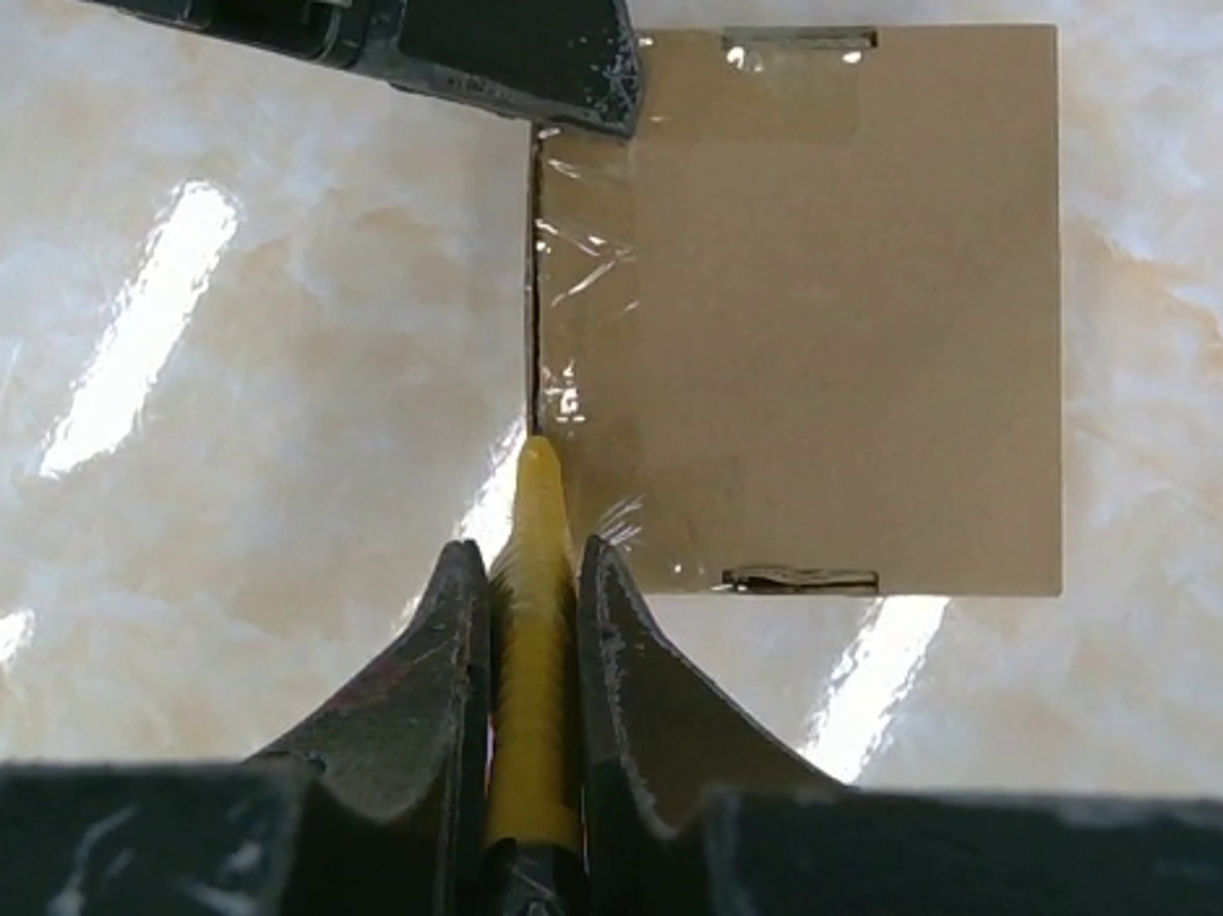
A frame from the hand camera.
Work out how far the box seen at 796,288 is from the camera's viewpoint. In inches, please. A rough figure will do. 8
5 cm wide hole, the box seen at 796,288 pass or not no
